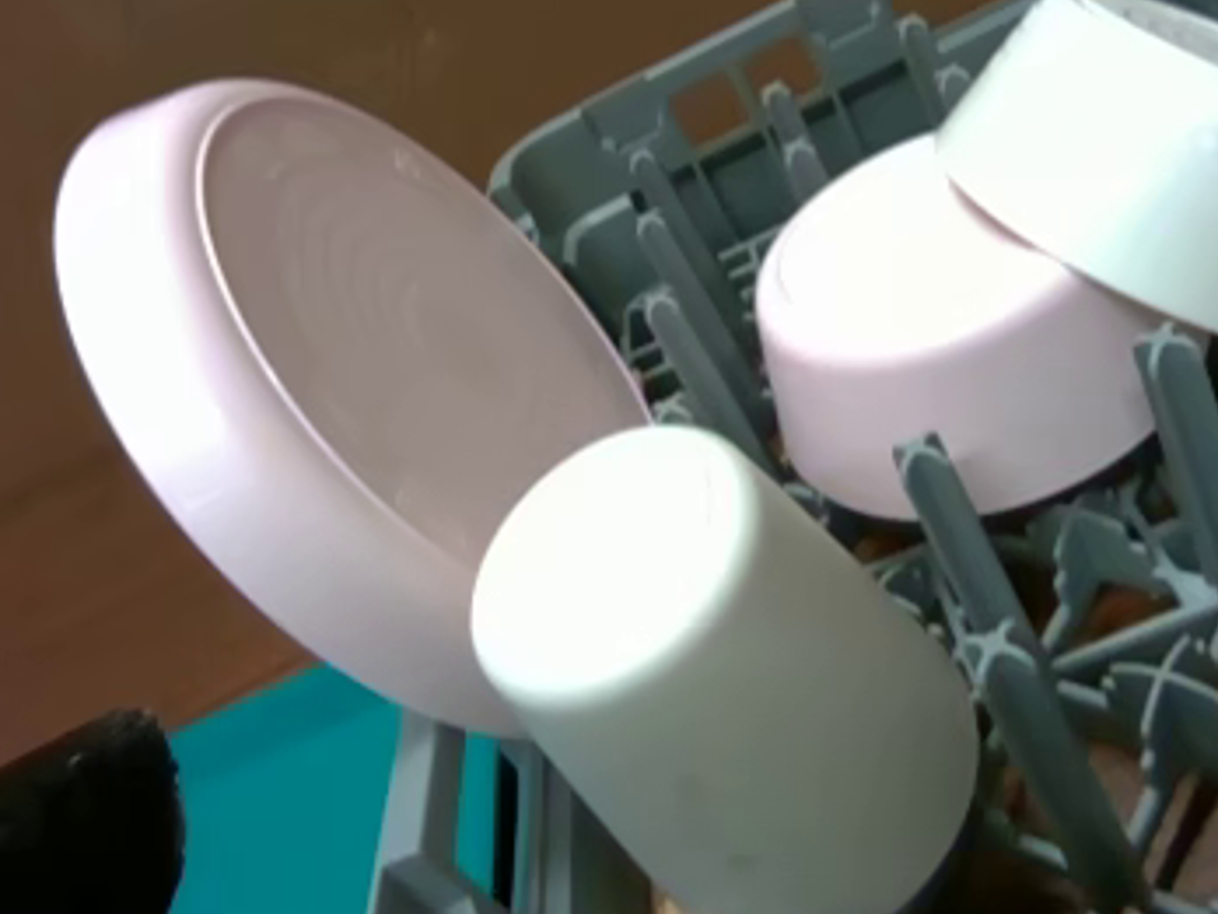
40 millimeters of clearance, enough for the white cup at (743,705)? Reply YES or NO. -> NO
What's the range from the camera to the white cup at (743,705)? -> 180 millimeters
